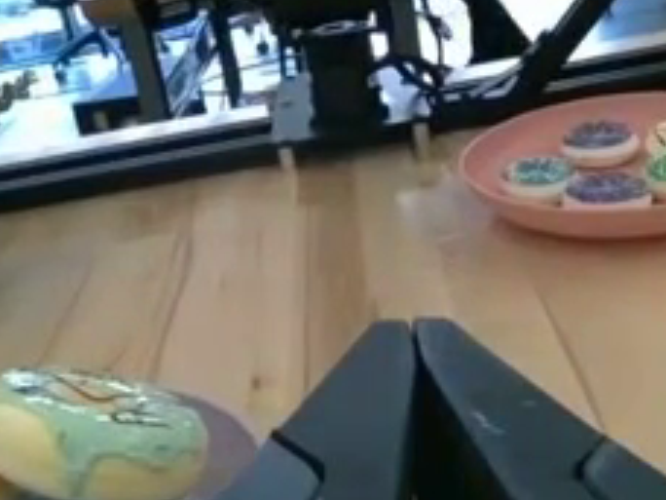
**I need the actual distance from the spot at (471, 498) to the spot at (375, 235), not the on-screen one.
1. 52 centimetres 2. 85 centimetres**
1

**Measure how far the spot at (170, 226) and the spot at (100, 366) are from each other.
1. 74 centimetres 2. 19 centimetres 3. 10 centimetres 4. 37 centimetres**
2

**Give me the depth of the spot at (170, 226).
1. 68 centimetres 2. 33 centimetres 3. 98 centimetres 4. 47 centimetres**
1

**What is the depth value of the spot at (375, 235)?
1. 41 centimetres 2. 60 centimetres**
2

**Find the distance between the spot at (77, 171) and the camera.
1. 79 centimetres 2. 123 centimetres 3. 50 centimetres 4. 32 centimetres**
1

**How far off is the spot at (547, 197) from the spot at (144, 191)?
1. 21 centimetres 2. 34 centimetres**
2

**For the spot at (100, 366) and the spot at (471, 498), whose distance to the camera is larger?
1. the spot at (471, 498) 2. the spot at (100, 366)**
2

